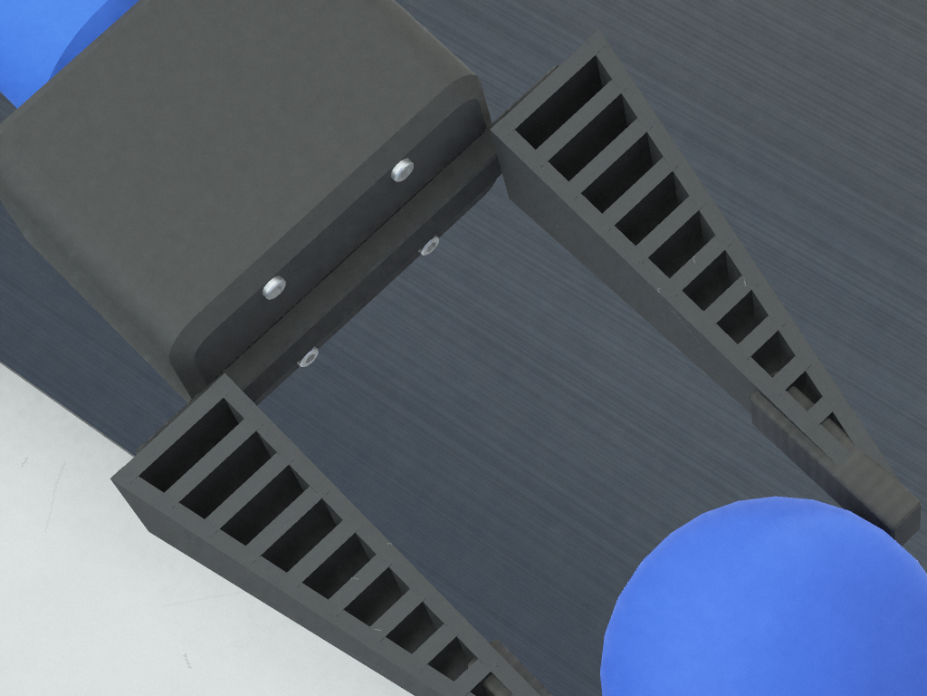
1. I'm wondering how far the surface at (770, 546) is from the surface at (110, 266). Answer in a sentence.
The real-world distance between the surface at (110, 266) and the surface at (770, 546) is approximately 13.9 centimeters.
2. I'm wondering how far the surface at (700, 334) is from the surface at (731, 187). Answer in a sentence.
The real-world distance between the surface at (731, 187) and the surface at (700, 334) is approximately 63.3 centimeters.
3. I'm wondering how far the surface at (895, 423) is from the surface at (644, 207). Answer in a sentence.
The real-world distance between the surface at (644, 207) and the surface at (895, 423) is approximately 64.0 centimeters.
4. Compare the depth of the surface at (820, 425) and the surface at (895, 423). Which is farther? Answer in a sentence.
Depth comparison of the surface at (820, 425) and the surface at (895, 423): the farther is the surface at (895, 423).
